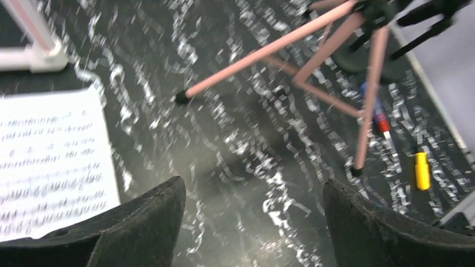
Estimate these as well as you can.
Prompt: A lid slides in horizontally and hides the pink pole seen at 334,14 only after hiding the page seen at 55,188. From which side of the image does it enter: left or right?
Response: left

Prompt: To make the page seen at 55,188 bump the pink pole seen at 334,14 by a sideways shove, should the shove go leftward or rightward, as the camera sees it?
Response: rightward

